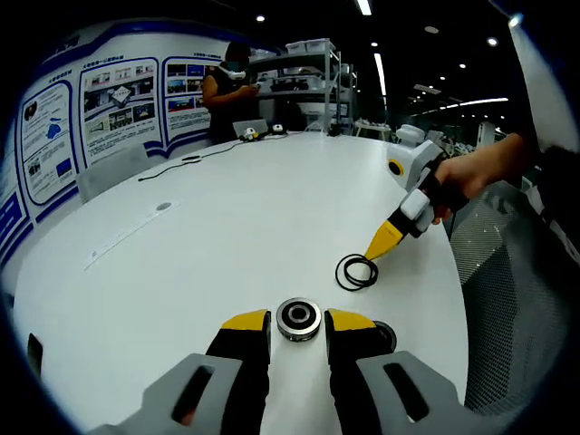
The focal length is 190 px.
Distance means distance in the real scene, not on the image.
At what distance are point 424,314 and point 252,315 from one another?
19.1 cm

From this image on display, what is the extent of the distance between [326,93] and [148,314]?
230.5 cm

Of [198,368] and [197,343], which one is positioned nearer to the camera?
[198,368]

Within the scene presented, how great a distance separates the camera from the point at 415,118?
4.38 metres

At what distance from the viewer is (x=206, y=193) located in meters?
0.44

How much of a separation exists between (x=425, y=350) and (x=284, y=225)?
27.1cm

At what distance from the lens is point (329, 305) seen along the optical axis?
188 millimetres

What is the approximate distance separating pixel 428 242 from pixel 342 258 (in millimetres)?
167

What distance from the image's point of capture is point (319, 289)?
207mm

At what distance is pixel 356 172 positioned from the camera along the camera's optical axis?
1.846 feet

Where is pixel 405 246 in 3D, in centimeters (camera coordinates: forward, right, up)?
(26.7, 17.4, -3.7)

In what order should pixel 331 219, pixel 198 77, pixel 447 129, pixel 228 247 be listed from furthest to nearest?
pixel 447 129
pixel 198 77
pixel 331 219
pixel 228 247

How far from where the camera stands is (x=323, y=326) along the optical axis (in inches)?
6.58

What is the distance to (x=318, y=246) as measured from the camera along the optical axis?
0.892 feet

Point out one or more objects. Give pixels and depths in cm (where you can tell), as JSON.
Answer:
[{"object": "metal wheel", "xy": [298, 319], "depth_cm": 15.5}, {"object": "rubber rings", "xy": [356, 270]}]

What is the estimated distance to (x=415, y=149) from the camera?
19.9cm

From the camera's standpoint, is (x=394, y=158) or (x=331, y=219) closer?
(x=394, y=158)

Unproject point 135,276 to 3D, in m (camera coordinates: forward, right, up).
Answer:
(0.203, -0.234, -0.080)
